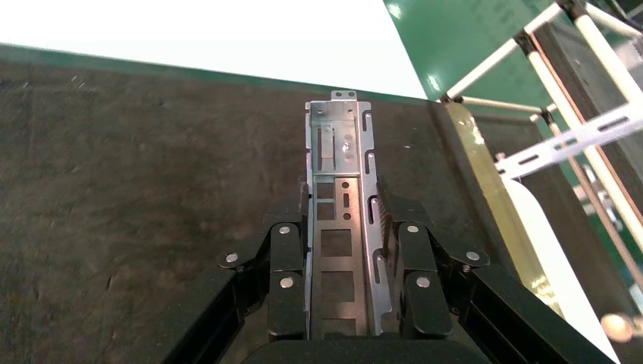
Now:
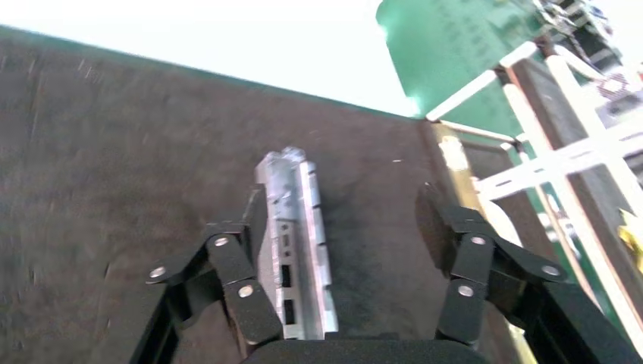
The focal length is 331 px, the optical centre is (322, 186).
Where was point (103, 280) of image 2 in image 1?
[107, 292]
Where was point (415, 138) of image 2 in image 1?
[427, 121]
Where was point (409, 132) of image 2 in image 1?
[419, 115]
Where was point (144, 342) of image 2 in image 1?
on the gripper
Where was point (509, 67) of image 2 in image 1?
[531, 34]
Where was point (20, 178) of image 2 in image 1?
[20, 197]
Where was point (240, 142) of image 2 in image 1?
[239, 141]
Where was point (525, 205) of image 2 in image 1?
[558, 180]
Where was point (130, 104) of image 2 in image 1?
[125, 113]
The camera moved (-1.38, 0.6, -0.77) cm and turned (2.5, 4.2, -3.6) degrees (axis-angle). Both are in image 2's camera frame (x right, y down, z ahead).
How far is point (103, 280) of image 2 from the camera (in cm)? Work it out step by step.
In image 1: (107, 292)
Lens distortion: small
With the camera's turn undone = (107, 292) rotated by (-2.5, -4.2, 3.6) degrees = (60, 299)
Disparity in x = 60 - 103 = -43 px
Pixels from centre = 60 - 322 = -262 px
Depth = (focal length * move right - pixels from centre * move ahead) / disparity = (331 * (-1.38) - (-262) * (-0.77)) / (-43) = (-456.78 - 201.74) / (-43) = -658.52 / (-43) = 15.3 cm
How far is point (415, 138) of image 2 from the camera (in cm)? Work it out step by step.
In image 1: (427, 121)
Lens distortion: small
With the camera's turn undone = (427, 121) rotated by (-2.5, -4.2, 3.6) degrees = (404, 143)
Disparity in x = 404 - 415 = -11 px
Pixels from centre = 404 - 322 = 82 px
Depth = (focal length * move right - pixels from centre * move ahead) / disparity = (331 * (-1.38) - 82 * (-0.77)) / (-11) = (-456.78 - (-63.14)) / (-11) = -393.64 / (-11) = 35.8 cm
